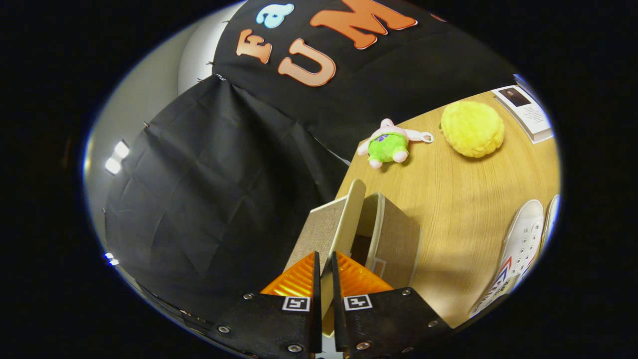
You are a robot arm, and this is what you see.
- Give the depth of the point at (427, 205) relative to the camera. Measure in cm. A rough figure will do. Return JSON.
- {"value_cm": 32}
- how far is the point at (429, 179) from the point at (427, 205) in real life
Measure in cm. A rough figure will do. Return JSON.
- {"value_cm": 8}
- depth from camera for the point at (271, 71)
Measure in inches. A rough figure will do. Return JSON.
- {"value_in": 27}
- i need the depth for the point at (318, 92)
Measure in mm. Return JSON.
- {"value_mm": 753}
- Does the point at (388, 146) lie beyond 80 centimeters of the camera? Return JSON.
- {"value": false}
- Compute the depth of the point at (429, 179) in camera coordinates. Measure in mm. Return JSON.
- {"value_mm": 357}
